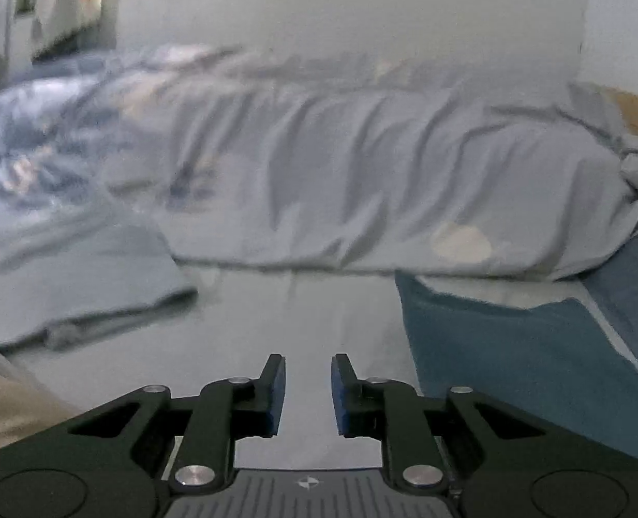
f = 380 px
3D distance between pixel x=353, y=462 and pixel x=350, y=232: 14.9 inches
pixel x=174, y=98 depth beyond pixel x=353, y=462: 18.4 inches
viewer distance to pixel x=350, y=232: 22.9 inches
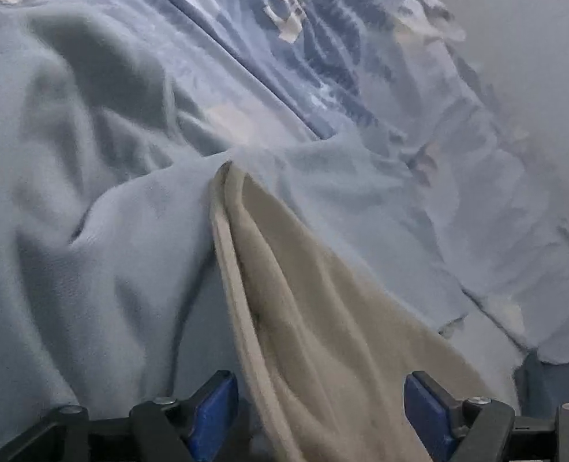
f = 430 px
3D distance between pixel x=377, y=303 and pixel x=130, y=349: 7.2 inches
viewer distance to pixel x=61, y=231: 4.6 inches
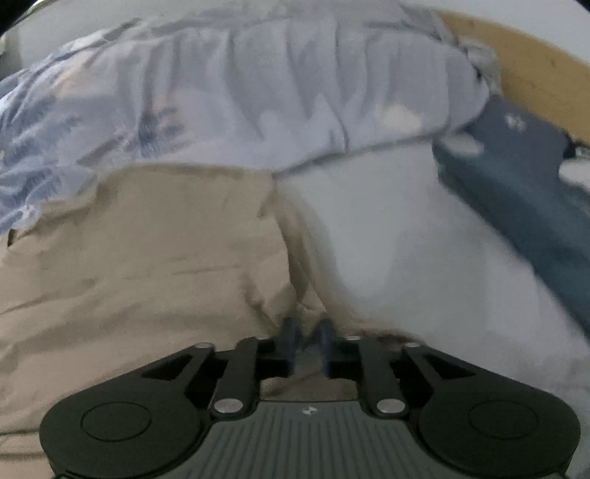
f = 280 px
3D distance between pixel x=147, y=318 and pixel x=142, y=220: 4.7 inches
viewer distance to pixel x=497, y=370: 6.6 inches
